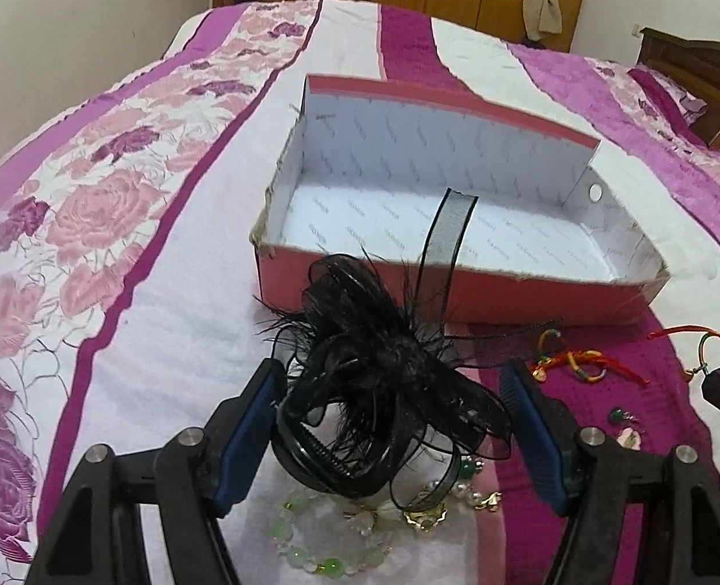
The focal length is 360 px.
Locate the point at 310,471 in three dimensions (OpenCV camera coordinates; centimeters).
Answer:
(-1.3, 4.6, 8.2)

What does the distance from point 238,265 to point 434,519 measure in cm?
17.3

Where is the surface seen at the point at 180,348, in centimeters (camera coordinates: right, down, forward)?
(-9.3, 2.9, 16.6)

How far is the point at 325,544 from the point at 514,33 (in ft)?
9.409

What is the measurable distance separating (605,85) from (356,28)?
3.006 ft

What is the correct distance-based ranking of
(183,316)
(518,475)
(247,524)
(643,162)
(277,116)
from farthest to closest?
(643,162)
(277,116)
(183,316)
(518,475)
(247,524)

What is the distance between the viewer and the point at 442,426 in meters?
0.086

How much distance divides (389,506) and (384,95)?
266 mm

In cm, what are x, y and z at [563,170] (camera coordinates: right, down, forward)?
(19.1, -11.5, 28.0)

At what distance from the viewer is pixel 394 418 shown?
0.084 m

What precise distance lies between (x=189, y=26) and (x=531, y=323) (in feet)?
4.191

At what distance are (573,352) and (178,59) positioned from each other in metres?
0.994

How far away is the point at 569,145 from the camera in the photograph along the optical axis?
0.258 m

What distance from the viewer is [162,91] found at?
0.460 m

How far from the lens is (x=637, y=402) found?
160 millimetres

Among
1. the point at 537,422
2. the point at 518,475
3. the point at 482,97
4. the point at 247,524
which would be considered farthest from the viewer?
the point at 482,97

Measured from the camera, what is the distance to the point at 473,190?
1.003 ft

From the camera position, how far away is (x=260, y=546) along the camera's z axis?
0.362 feet

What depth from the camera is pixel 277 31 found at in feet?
2.587

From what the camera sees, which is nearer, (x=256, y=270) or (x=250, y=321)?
(x=250, y=321)

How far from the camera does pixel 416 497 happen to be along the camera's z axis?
13.1 centimetres

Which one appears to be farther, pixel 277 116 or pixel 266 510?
pixel 277 116
